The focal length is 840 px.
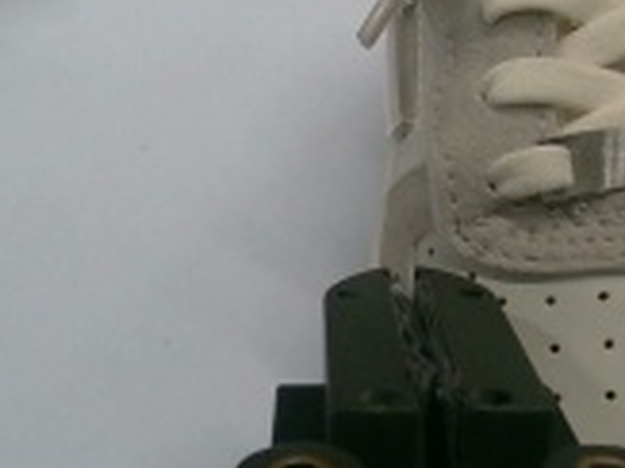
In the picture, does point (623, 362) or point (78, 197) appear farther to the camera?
point (78, 197)

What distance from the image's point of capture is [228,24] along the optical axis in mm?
231

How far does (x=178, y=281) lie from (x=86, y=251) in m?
0.024

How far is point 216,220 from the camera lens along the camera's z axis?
0.182 meters

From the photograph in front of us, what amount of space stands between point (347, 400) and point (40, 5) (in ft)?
0.683

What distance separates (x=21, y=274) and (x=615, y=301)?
0.126 m

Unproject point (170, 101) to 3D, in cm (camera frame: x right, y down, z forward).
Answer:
(-3.5, -3.3, 21.1)

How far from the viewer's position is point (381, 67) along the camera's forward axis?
210mm

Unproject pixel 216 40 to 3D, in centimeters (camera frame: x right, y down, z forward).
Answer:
(-2.5, -5.1, 22.6)

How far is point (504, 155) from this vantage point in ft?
0.357

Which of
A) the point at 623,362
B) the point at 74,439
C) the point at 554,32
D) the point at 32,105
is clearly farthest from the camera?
the point at 32,105

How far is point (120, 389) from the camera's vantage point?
156 millimetres

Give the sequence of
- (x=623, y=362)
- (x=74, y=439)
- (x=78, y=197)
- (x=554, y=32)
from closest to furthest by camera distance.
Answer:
(x=623, y=362) → (x=554, y=32) → (x=74, y=439) → (x=78, y=197)

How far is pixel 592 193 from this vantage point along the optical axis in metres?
0.104

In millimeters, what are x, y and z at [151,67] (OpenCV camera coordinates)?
(-42, -43, 222)

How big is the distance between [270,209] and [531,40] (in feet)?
0.260

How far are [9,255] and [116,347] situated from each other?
0.039 metres

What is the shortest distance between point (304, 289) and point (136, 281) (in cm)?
3.6

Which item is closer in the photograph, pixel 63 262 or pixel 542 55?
pixel 542 55

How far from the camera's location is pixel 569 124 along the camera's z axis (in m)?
0.110

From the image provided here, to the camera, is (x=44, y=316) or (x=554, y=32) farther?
(x=44, y=316)

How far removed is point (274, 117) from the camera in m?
0.203

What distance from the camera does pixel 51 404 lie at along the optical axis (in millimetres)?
156
